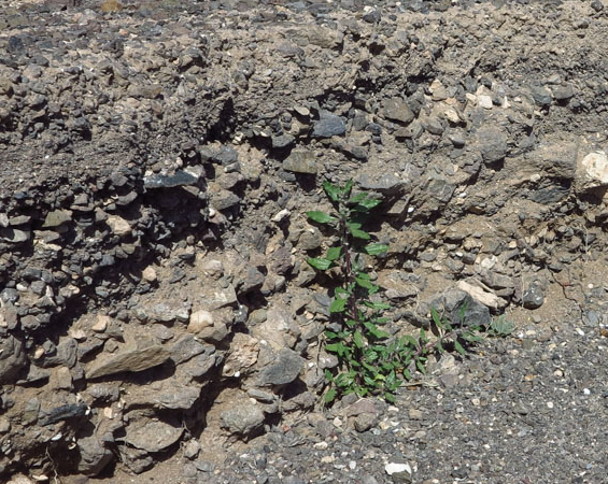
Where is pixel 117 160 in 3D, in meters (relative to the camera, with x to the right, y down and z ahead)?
(-0.61, -0.27, 3.18)

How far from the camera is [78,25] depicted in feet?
12.5

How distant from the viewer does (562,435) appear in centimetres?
347

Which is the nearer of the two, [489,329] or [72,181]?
[72,181]

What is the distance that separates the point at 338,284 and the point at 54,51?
4.54 ft

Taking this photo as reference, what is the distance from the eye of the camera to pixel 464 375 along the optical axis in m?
3.83

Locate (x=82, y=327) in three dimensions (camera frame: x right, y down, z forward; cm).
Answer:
(-73, 28, 322)

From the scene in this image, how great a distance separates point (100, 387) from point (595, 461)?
1.73m

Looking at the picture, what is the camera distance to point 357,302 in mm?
3688

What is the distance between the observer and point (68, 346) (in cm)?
319

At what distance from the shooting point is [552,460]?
3340 millimetres

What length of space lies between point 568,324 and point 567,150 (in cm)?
76

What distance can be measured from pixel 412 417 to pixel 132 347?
1.10 metres

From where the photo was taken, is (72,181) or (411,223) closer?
(72,181)

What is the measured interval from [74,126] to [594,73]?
2259 mm

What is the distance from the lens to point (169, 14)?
394 cm

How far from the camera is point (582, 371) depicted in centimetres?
381

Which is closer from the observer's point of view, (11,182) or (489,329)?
(11,182)

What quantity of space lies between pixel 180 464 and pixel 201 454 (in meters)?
0.08

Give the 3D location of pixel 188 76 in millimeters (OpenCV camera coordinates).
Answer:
(-412, -597, 3406)

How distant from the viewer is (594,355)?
3905 millimetres
